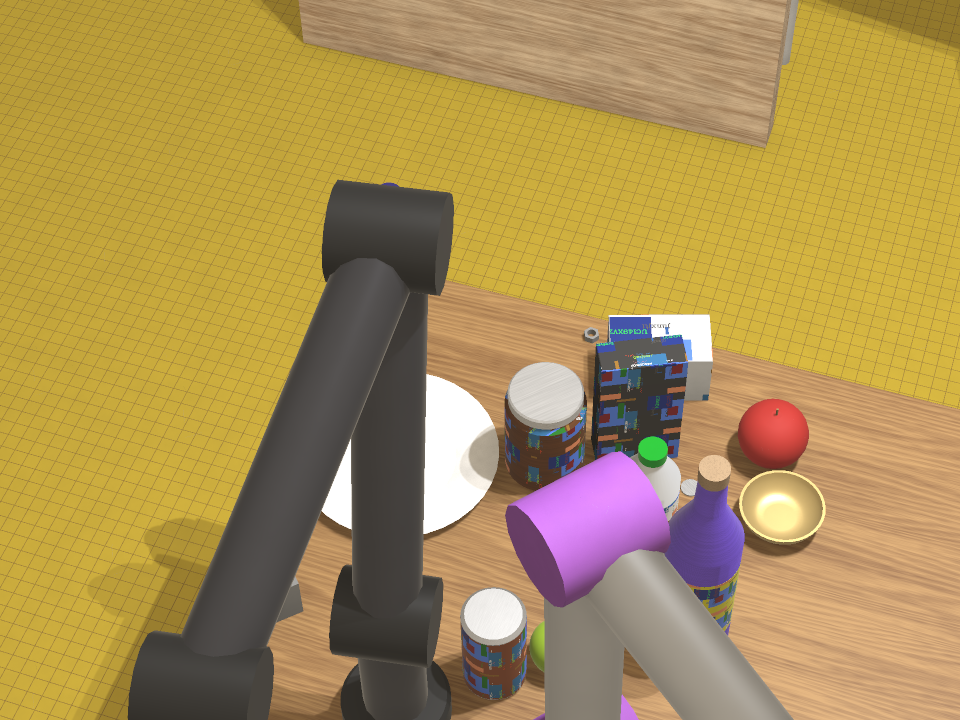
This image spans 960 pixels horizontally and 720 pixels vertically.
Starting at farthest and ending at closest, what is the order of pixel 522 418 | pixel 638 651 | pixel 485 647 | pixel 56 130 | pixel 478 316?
pixel 56 130
pixel 478 316
pixel 522 418
pixel 485 647
pixel 638 651

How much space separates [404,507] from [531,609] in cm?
38.8

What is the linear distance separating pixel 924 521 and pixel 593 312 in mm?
1223

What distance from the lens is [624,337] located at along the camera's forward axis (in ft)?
7.22

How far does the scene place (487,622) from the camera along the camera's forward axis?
6.324 ft

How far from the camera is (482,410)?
2217 millimetres

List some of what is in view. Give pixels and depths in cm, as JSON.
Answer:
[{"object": "box", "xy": [638, 394], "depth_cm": 208.6}, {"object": "can", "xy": [494, 643], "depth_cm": 191.6}]

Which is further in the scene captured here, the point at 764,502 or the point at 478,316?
the point at 478,316

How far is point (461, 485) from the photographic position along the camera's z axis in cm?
216.1

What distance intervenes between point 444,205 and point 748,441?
696 mm

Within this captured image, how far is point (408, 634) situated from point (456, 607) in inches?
10.85

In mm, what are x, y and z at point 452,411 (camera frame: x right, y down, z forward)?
(-31, 59, 2223)

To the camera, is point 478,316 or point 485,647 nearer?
point 485,647

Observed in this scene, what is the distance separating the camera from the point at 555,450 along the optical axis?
6.885 feet

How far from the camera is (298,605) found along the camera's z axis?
6.777ft

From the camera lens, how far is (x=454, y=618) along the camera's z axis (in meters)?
2.07

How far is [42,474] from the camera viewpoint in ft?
10.20

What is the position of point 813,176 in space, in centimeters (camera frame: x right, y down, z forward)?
(59.3, -32.6, 347.5)
